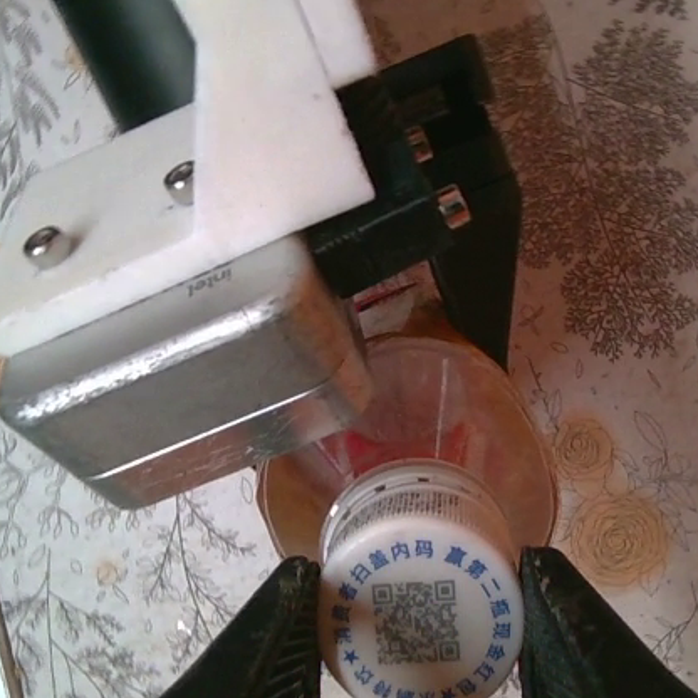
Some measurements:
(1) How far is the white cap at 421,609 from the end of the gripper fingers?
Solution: Approx. 8mm
